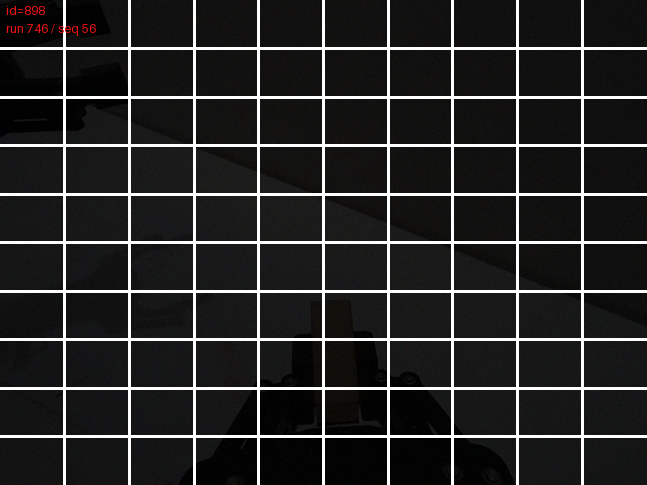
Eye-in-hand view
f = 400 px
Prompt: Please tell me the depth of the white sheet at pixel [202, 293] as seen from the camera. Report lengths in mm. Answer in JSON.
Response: {"result_mm": 332}

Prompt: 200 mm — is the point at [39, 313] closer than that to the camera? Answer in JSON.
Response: {"result": false}

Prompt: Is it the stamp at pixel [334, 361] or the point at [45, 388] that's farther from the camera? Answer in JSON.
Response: {"result": "point at [45, 388]"}

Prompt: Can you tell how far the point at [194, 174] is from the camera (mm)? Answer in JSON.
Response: {"result_mm": 449}

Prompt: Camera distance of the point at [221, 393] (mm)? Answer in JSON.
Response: {"result_mm": 272}

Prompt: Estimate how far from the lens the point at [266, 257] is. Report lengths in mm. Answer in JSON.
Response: {"result_mm": 362}

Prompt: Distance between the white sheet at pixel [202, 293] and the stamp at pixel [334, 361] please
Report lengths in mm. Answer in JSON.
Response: {"result_mm": 209}

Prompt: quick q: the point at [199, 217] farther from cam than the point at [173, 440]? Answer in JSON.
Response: {"result": true}

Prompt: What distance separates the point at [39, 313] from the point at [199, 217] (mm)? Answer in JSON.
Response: {"result_mm": 155}

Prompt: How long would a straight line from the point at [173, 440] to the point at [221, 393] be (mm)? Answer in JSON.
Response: {"result_mm": 40}

